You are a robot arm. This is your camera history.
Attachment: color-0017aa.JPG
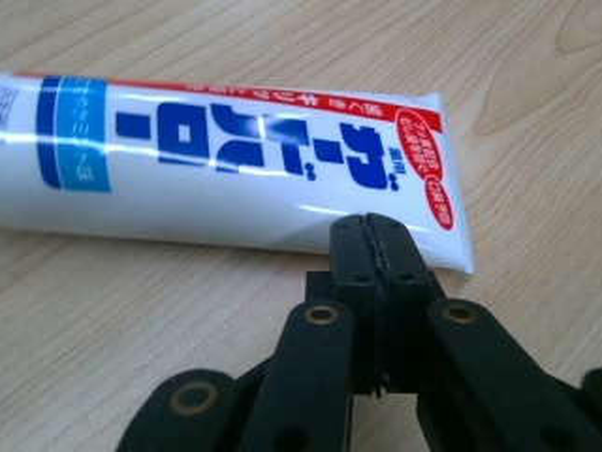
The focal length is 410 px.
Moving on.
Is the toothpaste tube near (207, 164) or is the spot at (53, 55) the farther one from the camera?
the spot at (53, 55)
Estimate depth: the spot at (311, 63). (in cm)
approx. 15.0 centimetres
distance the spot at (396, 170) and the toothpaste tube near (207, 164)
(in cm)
approx. 5.0 centimetres
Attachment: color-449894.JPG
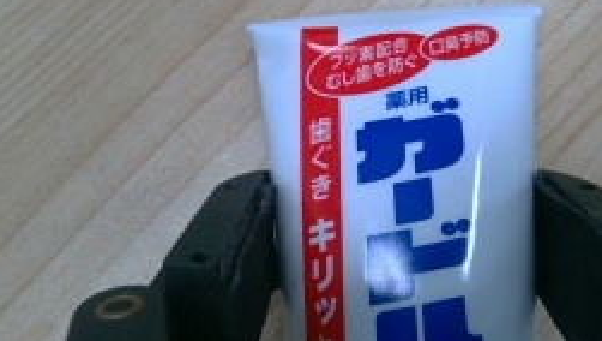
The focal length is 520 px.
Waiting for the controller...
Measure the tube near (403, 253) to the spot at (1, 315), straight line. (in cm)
approx. 9.5 centimetres
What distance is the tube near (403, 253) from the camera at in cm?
approx. 8.0 centimetres
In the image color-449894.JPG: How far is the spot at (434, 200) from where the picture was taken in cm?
approx. 8.0 centimetres
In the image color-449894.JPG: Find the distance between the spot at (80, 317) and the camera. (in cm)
approx. 6.6 centimetres
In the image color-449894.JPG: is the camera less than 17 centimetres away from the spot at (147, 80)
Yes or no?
yes
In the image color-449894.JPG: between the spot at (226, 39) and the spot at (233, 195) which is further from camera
the spot at (226, 39)
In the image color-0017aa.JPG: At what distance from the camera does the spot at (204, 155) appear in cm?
approx. 10.0 centimetres
